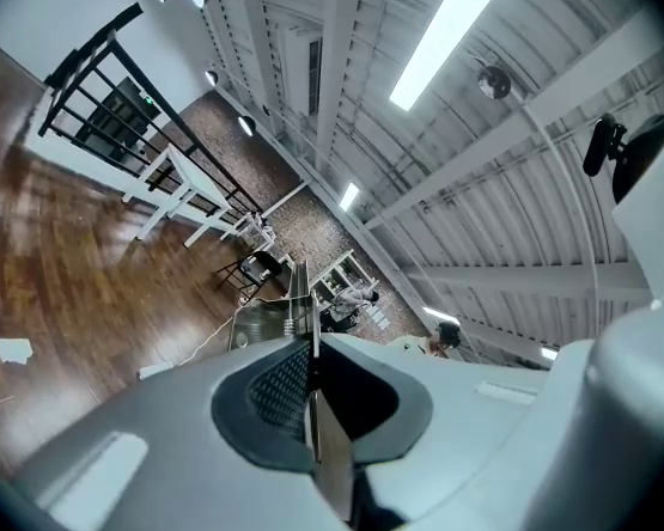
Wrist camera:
Which is farther out, the spot at (x=187, y=304) or the spot at (x=285, y=127)?
the spot at (x=285, y=127)
Say which is more distant from the camera: the spot at (x=456, y=201) or the spot at (x=269, y=221).
the spot at (x=269, y=221)
Can you tell how far the spot at (x=273, y=272) is from the camera (metres)? Round it.
roughly 2.2 meters
Estimate the camera's range to the spot at (x=332, y=202). In metres, please. Round it.
roughly 4.8 meters
